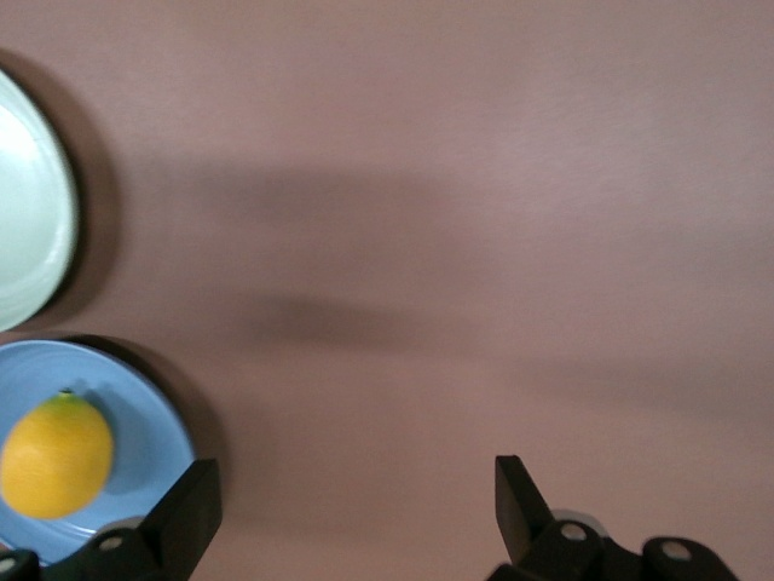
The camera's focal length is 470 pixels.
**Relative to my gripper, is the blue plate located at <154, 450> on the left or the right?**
Left.

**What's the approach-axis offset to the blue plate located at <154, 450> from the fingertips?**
7.2 inches or so.

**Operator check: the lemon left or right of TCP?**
Hmm, left.

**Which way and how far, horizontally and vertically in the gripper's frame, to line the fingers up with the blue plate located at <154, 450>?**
Move 6.6 inches left and 3.2 inches down.

